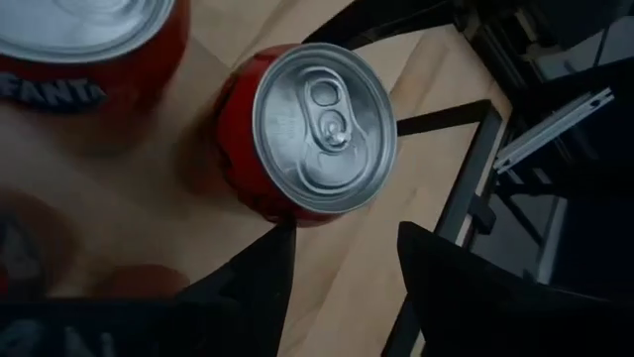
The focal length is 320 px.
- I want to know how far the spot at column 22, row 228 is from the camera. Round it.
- ~16 cm.
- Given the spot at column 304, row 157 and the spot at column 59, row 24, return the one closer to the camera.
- The spot at column 59, row 24.
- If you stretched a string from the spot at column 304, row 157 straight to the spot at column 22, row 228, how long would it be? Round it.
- ~16 cm.
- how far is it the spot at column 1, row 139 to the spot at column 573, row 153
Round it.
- ~70 cm.
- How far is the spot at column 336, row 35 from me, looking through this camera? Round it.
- ~13 cm.
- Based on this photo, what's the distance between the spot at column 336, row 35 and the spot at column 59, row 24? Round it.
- ~9 cm.
